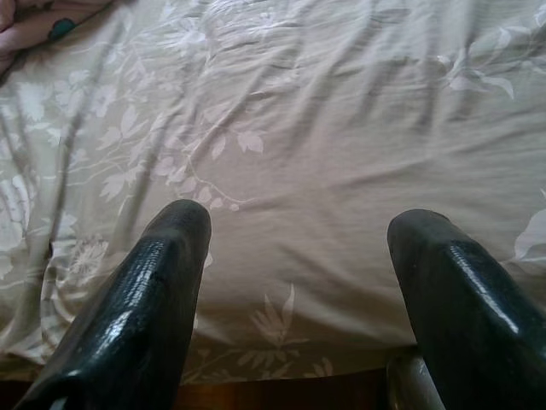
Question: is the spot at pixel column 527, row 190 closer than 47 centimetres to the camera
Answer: yep

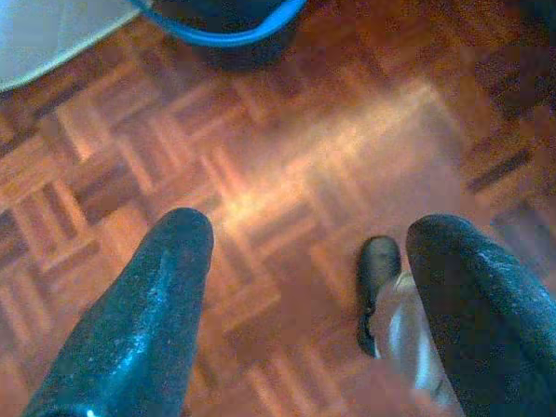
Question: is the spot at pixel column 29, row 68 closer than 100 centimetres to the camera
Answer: yep

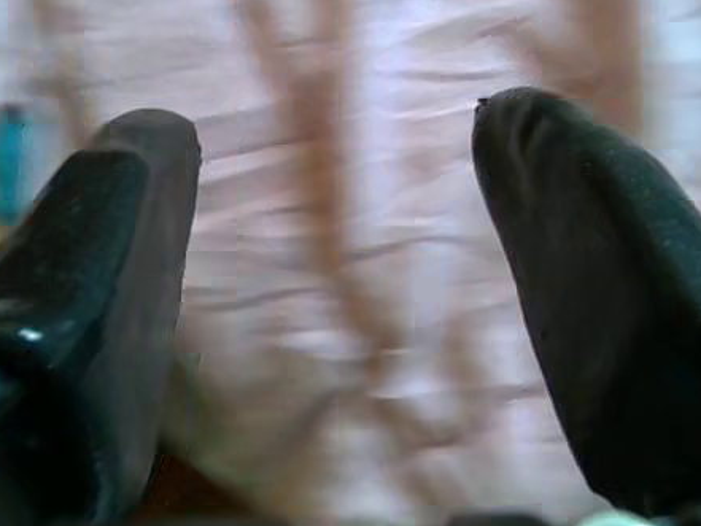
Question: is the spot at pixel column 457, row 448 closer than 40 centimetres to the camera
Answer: yep

